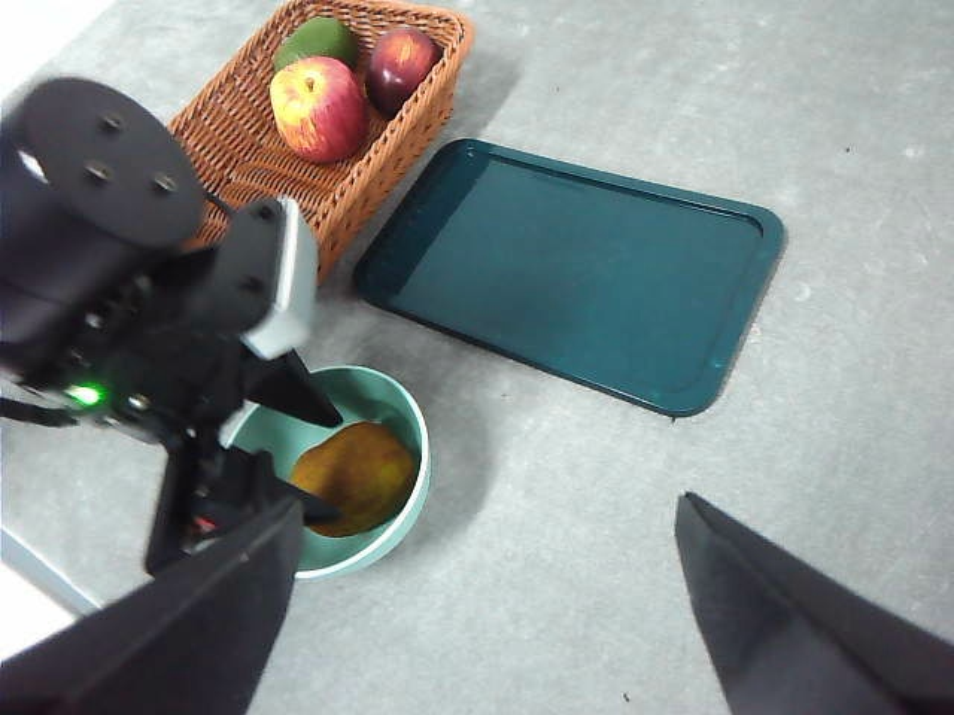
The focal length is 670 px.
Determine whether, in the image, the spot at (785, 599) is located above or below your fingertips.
below

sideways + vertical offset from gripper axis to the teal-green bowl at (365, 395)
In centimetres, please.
7.3 left, 9.3 down

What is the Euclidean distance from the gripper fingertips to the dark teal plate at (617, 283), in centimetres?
34.0

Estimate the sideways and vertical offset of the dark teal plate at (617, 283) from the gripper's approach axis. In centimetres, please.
8.5 right, 4.4 down

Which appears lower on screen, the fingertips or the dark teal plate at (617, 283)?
the fingertips

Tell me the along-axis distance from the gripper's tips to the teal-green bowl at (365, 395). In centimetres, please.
25.7

